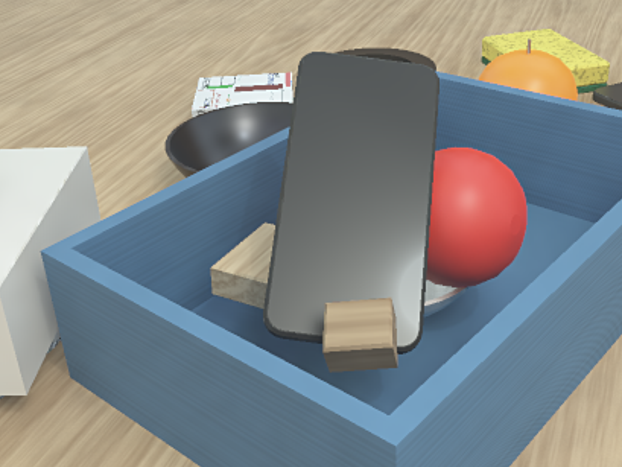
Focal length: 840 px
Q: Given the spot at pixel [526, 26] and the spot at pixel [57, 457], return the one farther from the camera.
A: The spot at pixel [526, 26]
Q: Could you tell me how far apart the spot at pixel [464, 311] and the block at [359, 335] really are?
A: 0.14 m
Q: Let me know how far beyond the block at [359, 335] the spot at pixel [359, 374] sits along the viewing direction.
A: 0.08 m
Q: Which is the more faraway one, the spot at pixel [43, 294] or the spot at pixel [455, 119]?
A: The spot at pixel [455, 119]
